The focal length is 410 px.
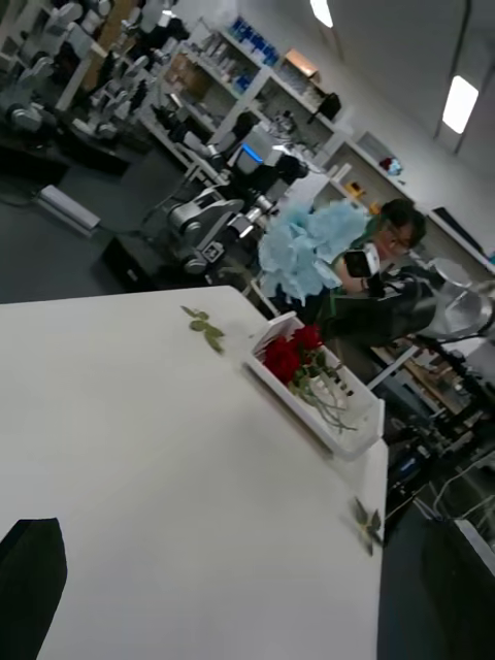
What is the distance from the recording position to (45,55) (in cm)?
243.3

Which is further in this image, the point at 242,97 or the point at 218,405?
the point at 242,97

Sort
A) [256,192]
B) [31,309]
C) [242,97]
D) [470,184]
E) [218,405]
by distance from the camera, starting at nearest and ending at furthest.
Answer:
[31,309] < [218,405] < [256,192] < [470,184] < [242,97]

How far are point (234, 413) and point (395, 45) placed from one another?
4.903m

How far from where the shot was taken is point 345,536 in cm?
73.1

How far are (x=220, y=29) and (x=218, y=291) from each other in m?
6.024

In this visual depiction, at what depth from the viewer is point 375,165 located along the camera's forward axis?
5.273 m

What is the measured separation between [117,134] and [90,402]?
13.027ft

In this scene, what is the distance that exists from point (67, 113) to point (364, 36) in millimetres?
3334

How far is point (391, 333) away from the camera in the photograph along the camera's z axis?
511 millimetres

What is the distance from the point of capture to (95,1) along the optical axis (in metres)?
3.028

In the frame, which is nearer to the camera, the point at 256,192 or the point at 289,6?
the point at 256,192

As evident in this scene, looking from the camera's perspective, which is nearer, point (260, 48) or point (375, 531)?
point (375, 531)

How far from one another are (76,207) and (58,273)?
0.654m

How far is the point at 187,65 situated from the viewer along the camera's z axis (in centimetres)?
578.2

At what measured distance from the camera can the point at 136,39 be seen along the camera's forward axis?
338.2 cm

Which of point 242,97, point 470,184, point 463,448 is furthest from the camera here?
point 242,97

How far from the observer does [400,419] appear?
4451 millimetres

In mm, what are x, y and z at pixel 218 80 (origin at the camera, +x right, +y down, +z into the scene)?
(-383, -3530, 5670)

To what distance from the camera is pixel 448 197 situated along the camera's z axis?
5181 millimetres

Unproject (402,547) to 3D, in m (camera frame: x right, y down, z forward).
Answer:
(0.944, 1.303, 2.404)

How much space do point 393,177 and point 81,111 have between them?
3.772 m

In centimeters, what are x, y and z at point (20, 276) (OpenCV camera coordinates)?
(-107.9, -25.6, 192.6)
